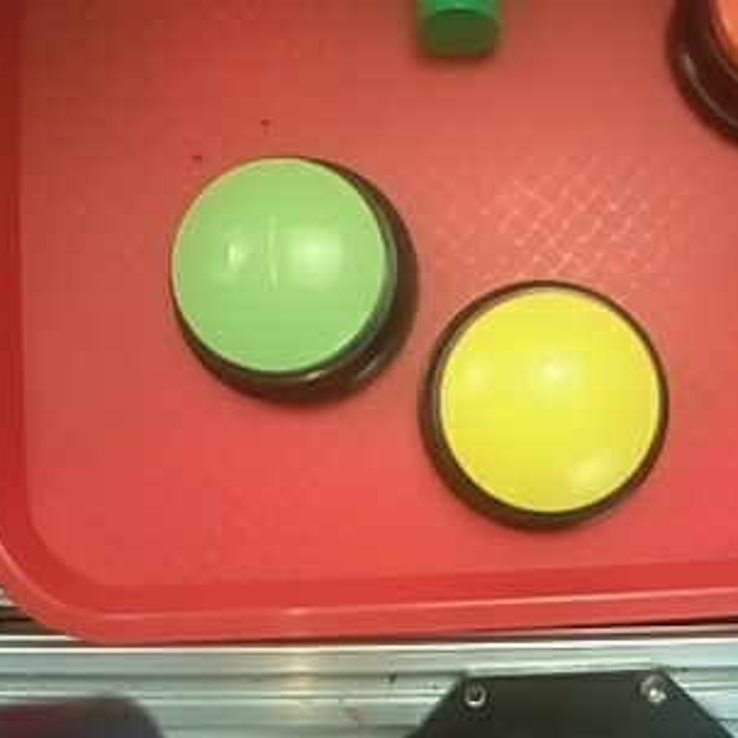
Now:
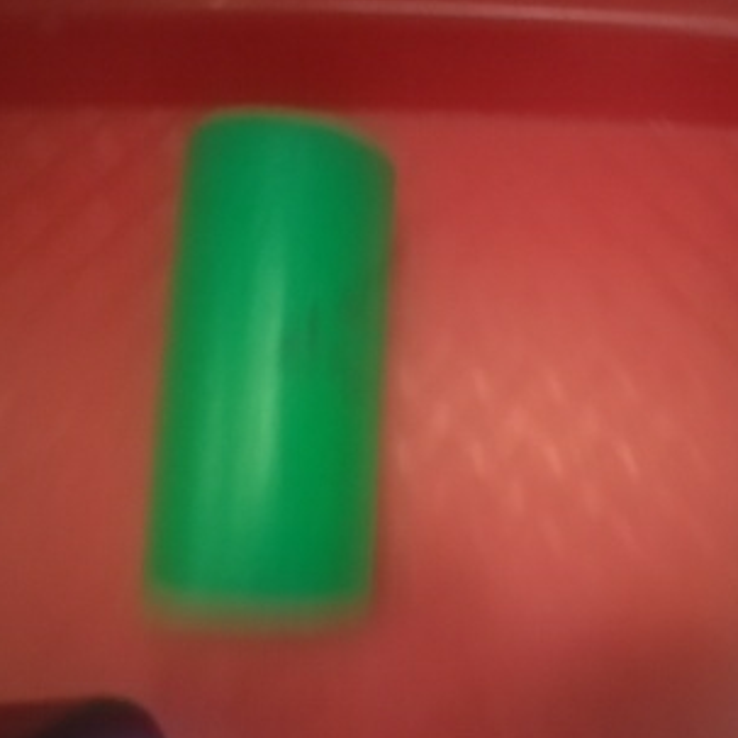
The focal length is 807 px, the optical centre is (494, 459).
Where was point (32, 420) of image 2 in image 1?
[346, 25]
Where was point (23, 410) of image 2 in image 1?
[341, 21]
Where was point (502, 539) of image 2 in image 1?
[560, 52]
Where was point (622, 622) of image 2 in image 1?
[616, 83]
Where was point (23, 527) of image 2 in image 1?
[347, 69]
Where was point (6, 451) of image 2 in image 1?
[335, 39]
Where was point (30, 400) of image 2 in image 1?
[344, 17]
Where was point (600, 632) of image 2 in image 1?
[607, 88]
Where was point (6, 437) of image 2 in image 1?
[334, 33]
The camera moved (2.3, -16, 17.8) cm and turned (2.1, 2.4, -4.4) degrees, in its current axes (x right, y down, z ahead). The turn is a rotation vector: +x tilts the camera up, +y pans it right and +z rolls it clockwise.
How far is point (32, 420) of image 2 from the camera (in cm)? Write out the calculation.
In image 1: (346, 25)
Lens distortion: too large to triangulate
Depth by eye: about 14.1 cm
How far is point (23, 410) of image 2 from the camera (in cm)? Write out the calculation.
In image 1: (341, 21)
Lens distortion: too large to triangulate
Depth by eye: about 14.1 cm
